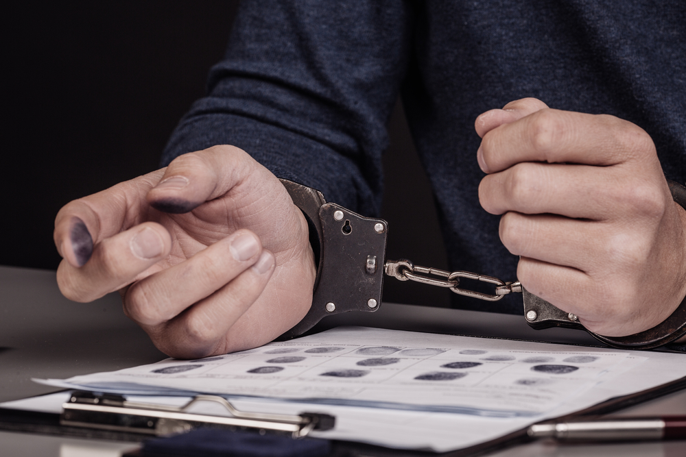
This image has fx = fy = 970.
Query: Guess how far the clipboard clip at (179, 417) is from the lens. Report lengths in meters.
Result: 0.391 m
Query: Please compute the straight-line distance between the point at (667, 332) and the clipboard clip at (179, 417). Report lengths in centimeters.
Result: 29.5 cm
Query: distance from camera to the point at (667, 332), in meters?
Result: 0.548 m
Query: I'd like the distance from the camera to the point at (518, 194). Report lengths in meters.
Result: 0.504 m
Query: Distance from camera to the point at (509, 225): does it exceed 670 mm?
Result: no
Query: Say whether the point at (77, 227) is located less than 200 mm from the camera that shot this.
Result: no
